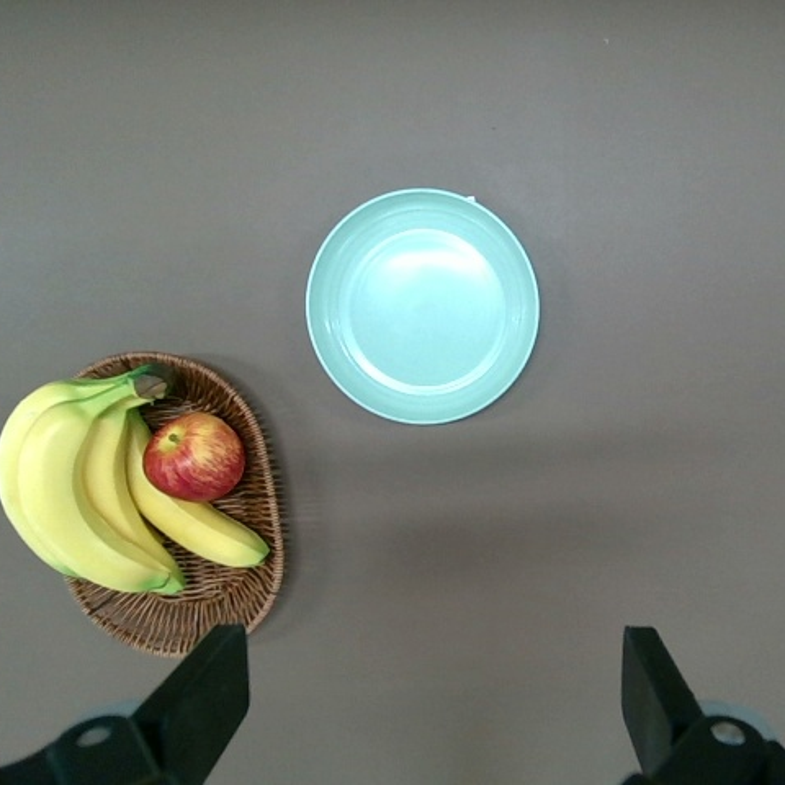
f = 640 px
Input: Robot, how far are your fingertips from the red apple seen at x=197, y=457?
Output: 41.8 centimetres.
